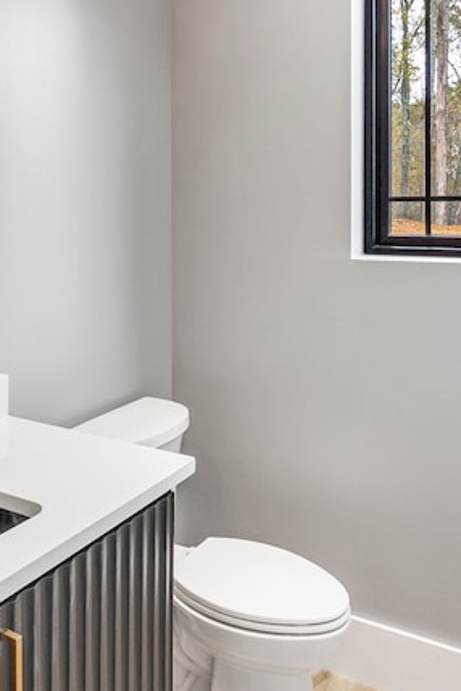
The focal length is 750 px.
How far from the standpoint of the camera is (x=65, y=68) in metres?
1.83

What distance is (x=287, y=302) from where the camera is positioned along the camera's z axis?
2.27 metres

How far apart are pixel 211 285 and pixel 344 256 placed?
1.45ft

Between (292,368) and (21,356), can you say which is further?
(292,368)

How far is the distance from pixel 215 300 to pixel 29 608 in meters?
1.40

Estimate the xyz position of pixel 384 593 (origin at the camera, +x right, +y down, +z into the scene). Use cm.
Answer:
(41, 67, 229)

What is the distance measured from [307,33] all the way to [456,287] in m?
0.83

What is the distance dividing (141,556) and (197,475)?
115 cm

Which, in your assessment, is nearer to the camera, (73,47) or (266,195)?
(73,47)

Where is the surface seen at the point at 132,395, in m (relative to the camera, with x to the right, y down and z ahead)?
(-0.30, 0.14, 2.31)

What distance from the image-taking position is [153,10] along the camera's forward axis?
219cm

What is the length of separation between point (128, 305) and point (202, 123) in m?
0.62

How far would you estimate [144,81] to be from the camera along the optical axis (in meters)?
2.18

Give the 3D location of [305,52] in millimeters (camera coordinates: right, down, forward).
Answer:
(220, -853, 2095)

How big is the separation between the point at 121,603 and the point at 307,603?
2.07ft

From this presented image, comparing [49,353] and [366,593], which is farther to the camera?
[366,593]

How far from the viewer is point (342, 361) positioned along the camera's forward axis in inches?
87.7

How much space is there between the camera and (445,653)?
2213 mm

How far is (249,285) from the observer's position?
231 centimetres

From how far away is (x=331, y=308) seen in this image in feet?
7.25

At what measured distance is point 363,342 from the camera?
2183 mm
